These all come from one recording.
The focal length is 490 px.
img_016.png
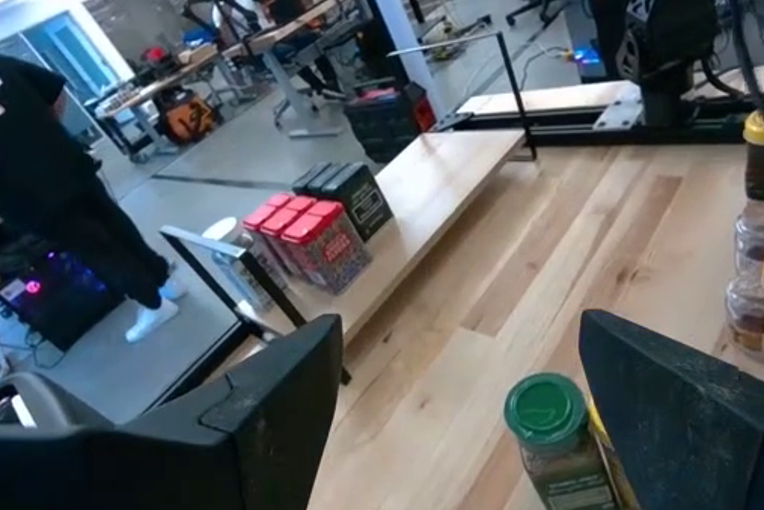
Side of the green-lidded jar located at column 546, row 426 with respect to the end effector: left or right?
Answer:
right
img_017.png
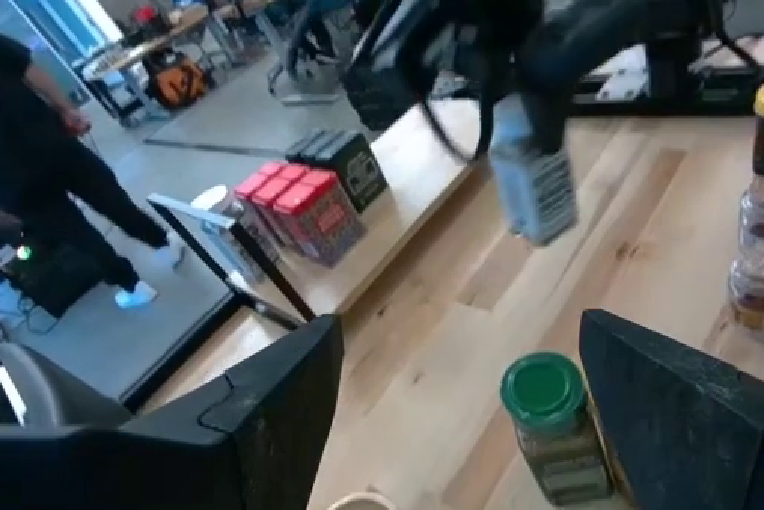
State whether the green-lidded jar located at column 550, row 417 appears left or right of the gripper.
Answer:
right
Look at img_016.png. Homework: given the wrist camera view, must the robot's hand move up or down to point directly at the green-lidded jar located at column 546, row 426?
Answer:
down
